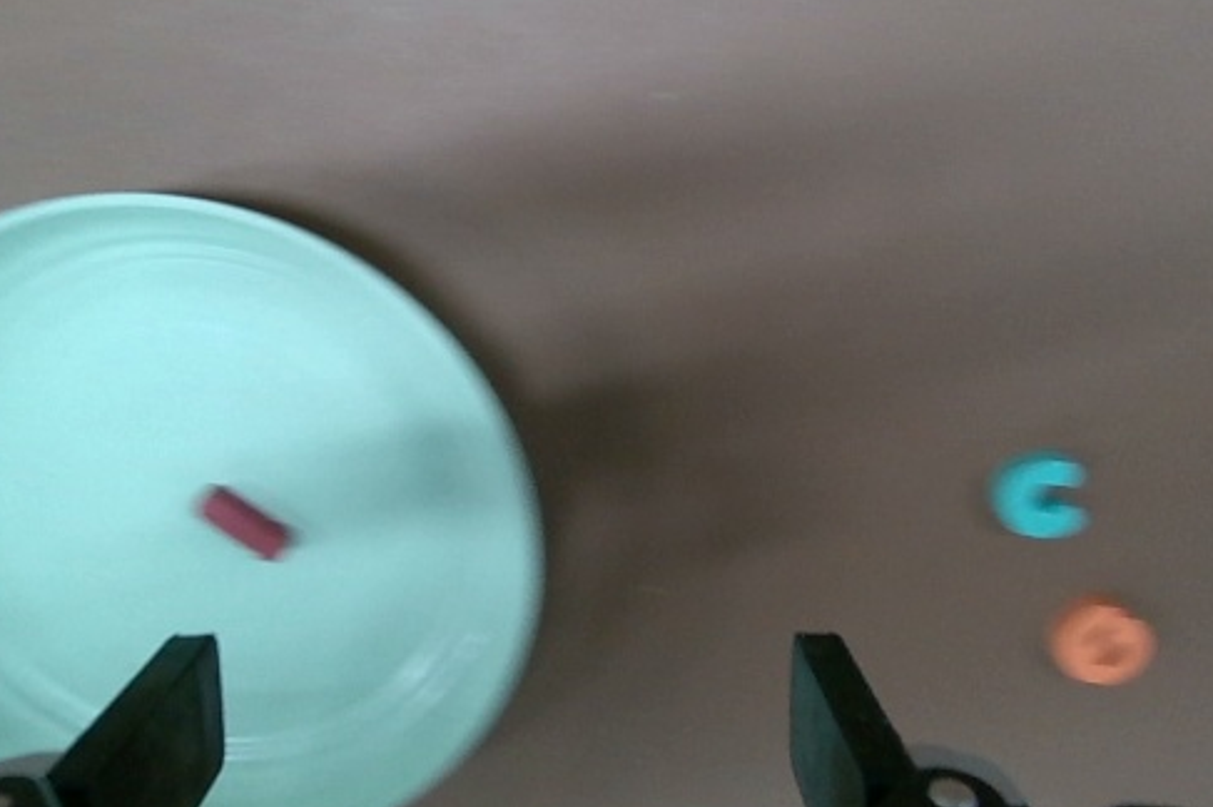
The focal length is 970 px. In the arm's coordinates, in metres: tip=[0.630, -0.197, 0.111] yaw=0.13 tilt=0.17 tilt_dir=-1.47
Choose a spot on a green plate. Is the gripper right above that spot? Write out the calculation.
Green plate: at (28, 409)
Spot straight below the gripper: (536, 404)
Gap right in the image: about -0.140 m
Gap up in the image: about 0.005 m
Image right, in the arm's axes = (cos(yaw), sin(yaw)) = (cos(0.13), sin(0.13)) = (0.992, 0.130)
Image up, in the arm's axes = (-sin(yaw), cos(yaw)) = (-0.130, 0.992)
Move = gap right * image right + gap up * image up = -0.140 * (0.992, 0.130) + 0.005 * (-0.130, 0.992) = (-0.140, -0.013) m
Goal = tip + move = (0.630, -0.197) + (-0.140, -0.013) = (0.490, -0.210) m
Length of the move = sqrt((-0.140)^2 + (-0.013)^2) = 0.141 m
Lined up (within 0.02 m)? 0.141 >= 0.02, so no
